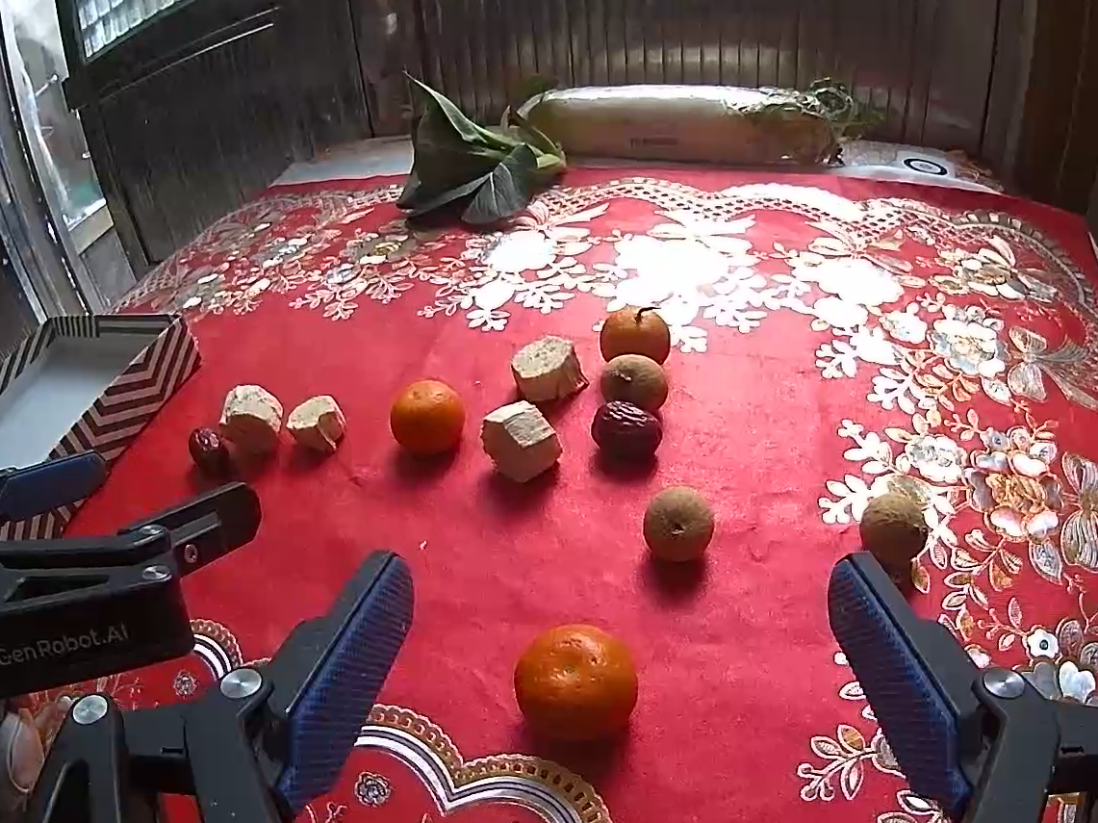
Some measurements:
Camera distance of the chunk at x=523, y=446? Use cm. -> Approx. 21.7 cm
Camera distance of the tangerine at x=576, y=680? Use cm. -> Approx. 14.2 cm
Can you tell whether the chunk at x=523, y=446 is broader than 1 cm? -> Yes
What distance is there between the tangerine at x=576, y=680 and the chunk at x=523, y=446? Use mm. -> Approx. 97 mm
